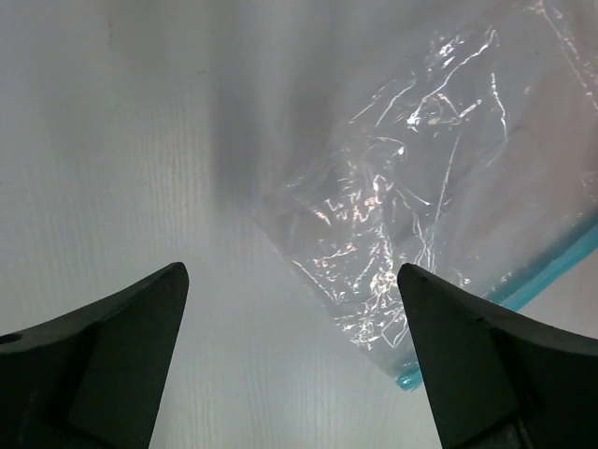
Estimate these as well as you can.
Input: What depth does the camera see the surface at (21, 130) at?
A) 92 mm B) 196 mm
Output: B
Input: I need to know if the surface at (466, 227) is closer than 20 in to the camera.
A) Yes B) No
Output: A
